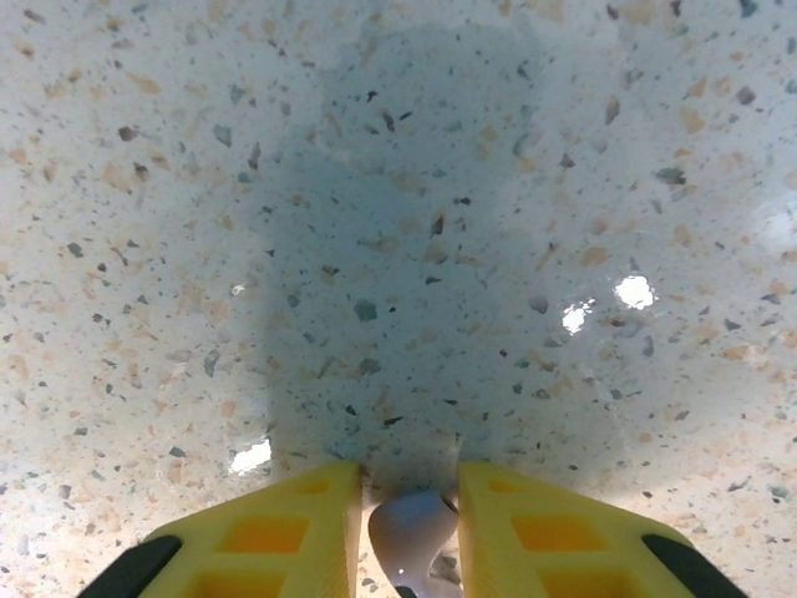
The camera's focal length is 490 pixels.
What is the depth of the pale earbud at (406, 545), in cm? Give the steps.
True span ≈ 1.4 cm
Opposite edges: (372, 548), (445, 543)
Span in the image = √((445 − 372)² + (548 − 543)²) = 73 px
Distance = focal length × true span / span in the image = 490 × 1.4 / 73 = 9.4 cm
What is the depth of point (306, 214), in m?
0.07
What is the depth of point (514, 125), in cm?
6.9
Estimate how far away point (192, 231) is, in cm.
7.5
